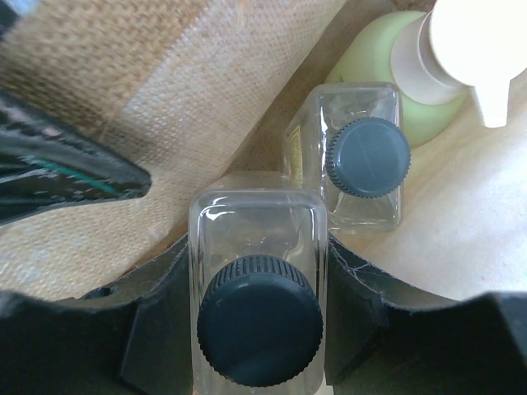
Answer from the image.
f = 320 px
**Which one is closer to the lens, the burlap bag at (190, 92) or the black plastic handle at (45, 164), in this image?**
The black plastic handle.

